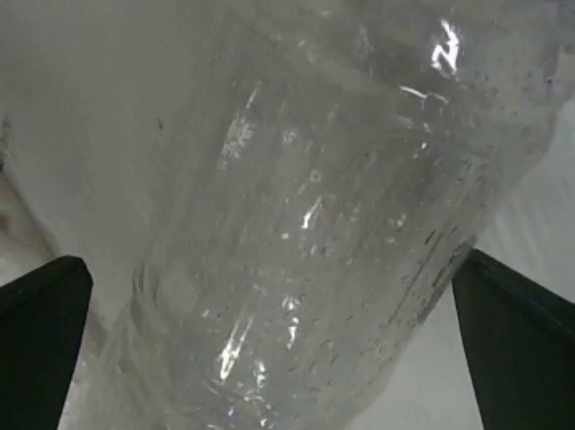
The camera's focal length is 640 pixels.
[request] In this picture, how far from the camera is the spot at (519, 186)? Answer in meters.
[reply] about 0.151 meters
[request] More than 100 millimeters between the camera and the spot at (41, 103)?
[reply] yes
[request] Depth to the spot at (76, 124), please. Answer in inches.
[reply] about 6.5 inches
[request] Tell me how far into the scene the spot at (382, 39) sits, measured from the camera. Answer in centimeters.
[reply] about 12.6 centimeters
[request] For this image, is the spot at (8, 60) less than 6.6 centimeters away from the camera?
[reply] no
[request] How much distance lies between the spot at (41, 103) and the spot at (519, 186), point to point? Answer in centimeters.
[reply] about 12.2 centimeters
